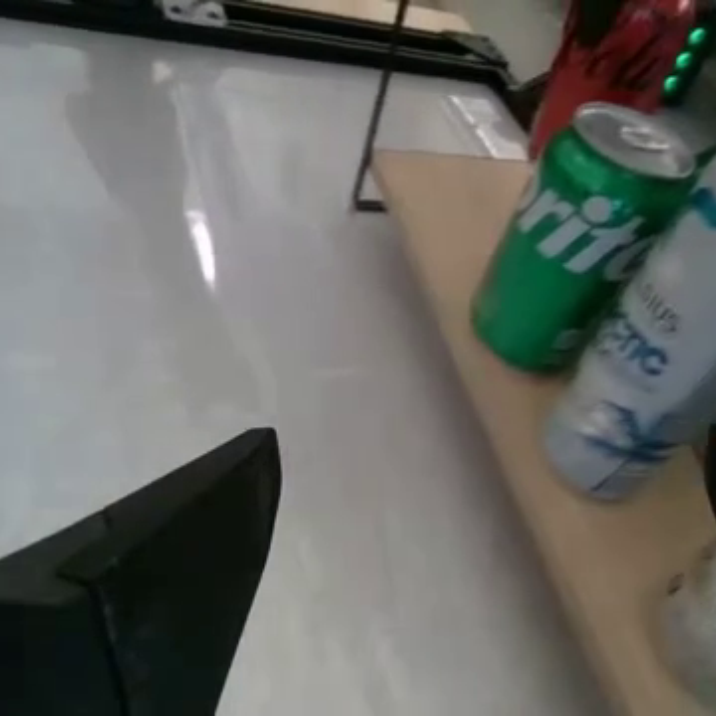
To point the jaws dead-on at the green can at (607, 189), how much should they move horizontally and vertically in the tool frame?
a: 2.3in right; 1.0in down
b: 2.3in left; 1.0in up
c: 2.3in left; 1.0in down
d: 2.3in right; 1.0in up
d
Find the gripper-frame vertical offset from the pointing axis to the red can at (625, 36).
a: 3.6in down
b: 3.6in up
b
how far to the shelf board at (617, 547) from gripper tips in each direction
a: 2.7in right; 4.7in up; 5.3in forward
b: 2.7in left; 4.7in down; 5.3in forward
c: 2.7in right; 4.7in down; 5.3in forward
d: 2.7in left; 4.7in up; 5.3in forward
c
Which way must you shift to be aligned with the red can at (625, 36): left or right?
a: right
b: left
a
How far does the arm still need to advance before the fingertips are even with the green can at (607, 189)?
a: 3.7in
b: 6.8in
b
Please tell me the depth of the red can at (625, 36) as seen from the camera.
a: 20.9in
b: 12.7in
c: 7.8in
b
